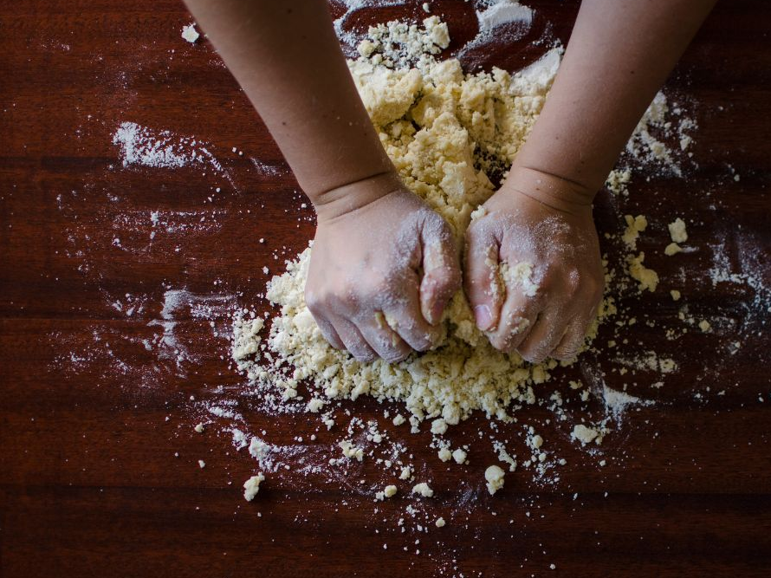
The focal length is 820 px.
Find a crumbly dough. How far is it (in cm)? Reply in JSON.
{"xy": [455, 185], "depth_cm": 52.3}
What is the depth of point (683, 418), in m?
0.551
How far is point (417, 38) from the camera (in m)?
0.574
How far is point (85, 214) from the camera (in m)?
0.561
